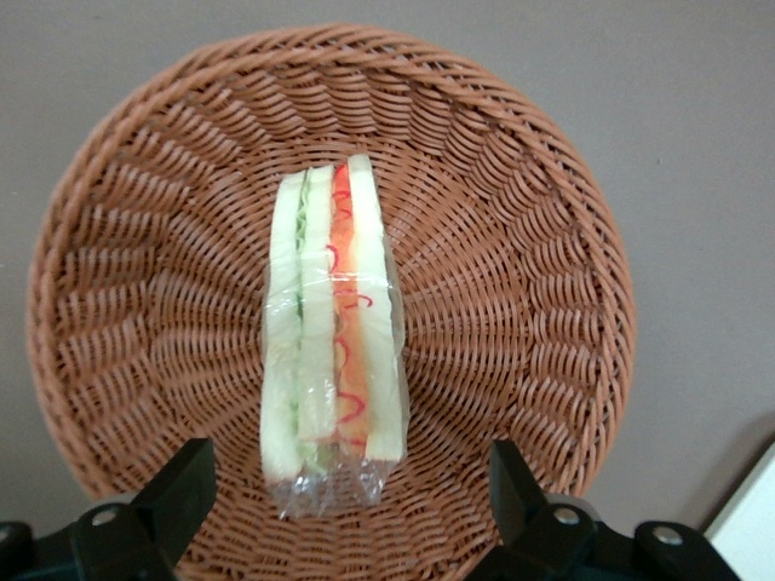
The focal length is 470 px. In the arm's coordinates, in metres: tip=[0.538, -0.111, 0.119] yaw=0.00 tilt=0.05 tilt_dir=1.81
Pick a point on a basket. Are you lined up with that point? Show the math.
Basket: at (147, 285)
Spot straight below the gripper: (356, 447)
Error right in the picture ≈ -0.126 m
Error up in the picture ≈ 0.048 m
Picture right, in the arm's axes = (cos(yaw), sin(yaw)) = (cos(0.00), sin(0.00)) = (1.000, 0.000)
Picture up, in the arm's axes = (-sin(yaw), cos(yaw)) = (0.000, 1.000)
Move = error right × picture right + error up × picture up = -0.126 × (1.000, 0.000) + 0.048 × (0.000, 1.000) = (-0.126, 0.048) m
Goal = tip + move = (0.538, -0.111) + (-0.126, 0.048) = (0.412, -0.063) m
Length of the move = √((-0.126)² + 0.048²) = 0.135 m
Lined up (within 0.02 m)? 0.135 ≥ 0.02, so no
